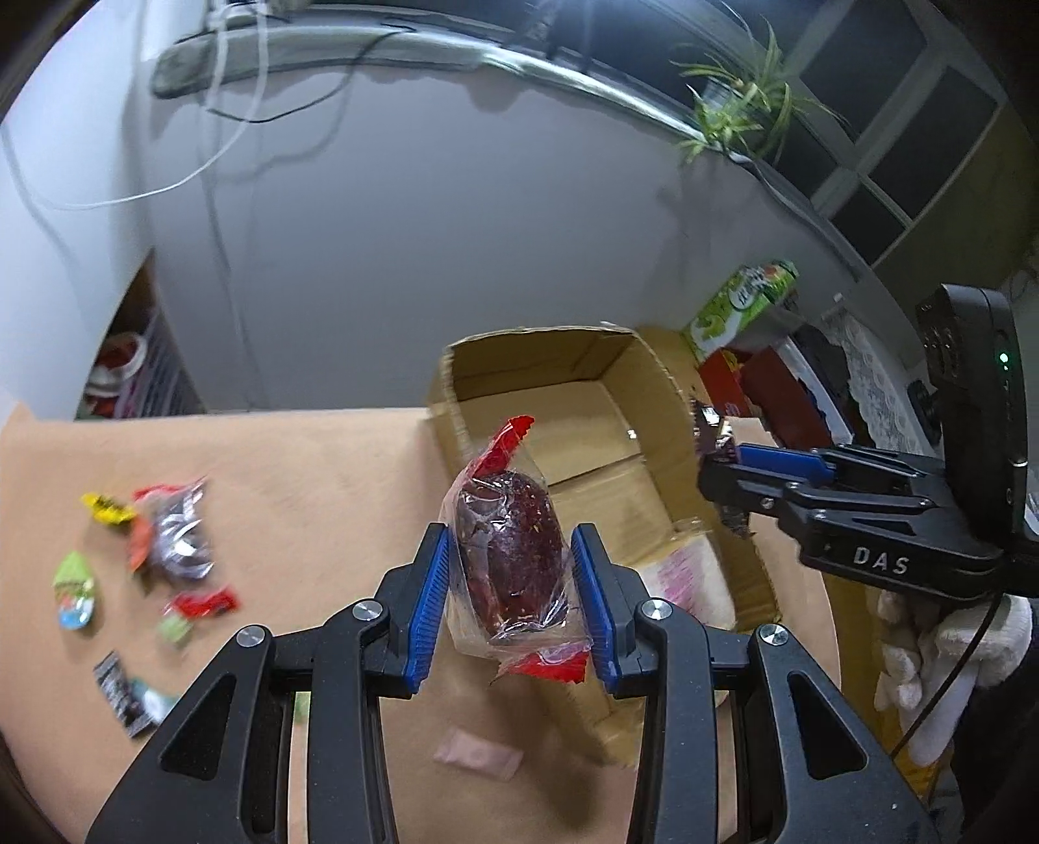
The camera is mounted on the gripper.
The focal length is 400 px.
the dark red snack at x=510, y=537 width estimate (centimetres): 3.0
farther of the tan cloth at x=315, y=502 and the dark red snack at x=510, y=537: tan cloth
